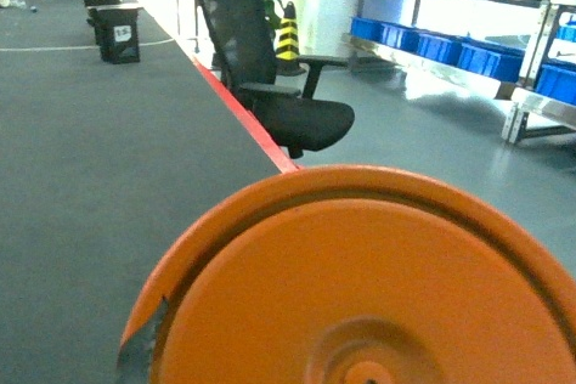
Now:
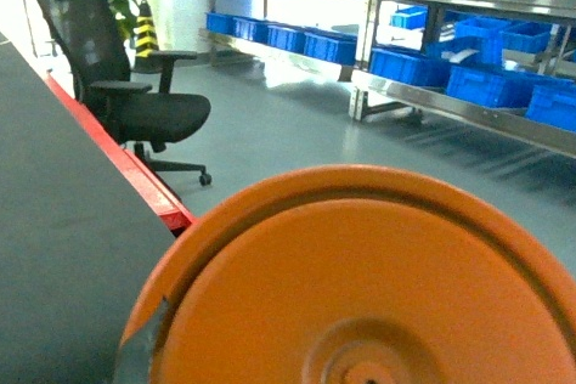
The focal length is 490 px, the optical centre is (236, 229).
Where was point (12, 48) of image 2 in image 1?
[176, 46]
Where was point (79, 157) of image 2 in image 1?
[249, 167]
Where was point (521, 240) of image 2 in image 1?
on the gripper
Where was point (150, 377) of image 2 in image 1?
moved
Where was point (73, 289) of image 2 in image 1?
hidden
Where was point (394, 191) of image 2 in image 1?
on the gripper
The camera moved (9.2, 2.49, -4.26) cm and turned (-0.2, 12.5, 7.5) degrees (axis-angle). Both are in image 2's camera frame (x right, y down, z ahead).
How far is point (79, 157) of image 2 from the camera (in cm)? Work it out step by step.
In image 1: (249, 167)
Lens distortion: small
Without the rotation = (249, 167) rotated by (0.2, -12.5, -7.5) degrees = (133, 170)
Disparity in x = 133 − 79 = 54 px
Pixels from centre = 133 − 236 = -103 px
Depth = (focal length × move right − pixels from centre × move ahead) ÷ disparity = (490 × 9.2 − (-103) × (-4.26)) ÷ 54 = (4508 − 438.78) ÷ 54 = 4069.22 ÷ 54 = 75.4 cm
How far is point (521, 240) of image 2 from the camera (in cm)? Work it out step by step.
In image 1: it moves with the camera, so can't triangulate
Estimated depth ≈ 6.8 cm
